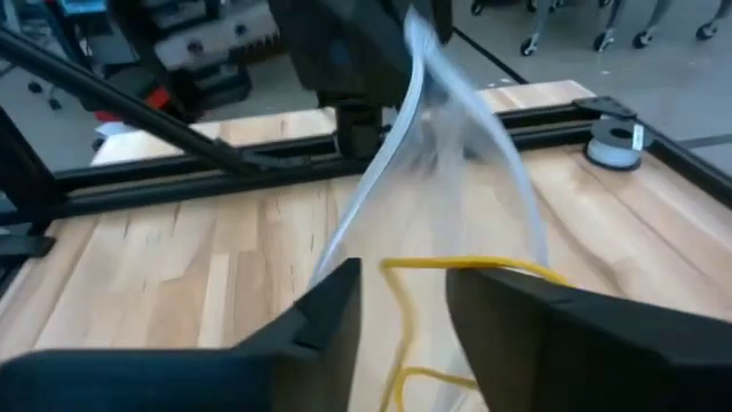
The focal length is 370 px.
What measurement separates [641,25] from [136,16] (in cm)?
373.9

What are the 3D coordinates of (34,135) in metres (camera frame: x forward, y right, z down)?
(2.103, -1.908, -0.413)

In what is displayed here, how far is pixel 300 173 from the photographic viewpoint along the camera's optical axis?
1.438 ft

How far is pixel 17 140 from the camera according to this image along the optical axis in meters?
0.358

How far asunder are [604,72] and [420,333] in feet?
9.166

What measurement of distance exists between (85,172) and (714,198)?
721mm

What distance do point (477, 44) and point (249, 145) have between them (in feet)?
9.337

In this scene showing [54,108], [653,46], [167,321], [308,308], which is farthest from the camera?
[653,46]

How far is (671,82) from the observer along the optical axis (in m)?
2.270

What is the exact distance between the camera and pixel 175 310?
31.7cm

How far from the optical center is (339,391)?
0.231 feet

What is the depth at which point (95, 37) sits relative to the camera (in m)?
1.962

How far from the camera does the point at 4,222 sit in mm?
394

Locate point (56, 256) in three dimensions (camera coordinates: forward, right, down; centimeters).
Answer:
(37.0, -31.4, 5.0)

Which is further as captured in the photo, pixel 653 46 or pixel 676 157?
pixel 653 46

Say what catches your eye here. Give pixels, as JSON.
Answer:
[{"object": "clear bag", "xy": [458, 126]}, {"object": "yellow band", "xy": [458, 266]}]

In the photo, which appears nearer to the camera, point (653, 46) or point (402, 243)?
point (402, 243)

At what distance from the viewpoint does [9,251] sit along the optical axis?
0.364 m
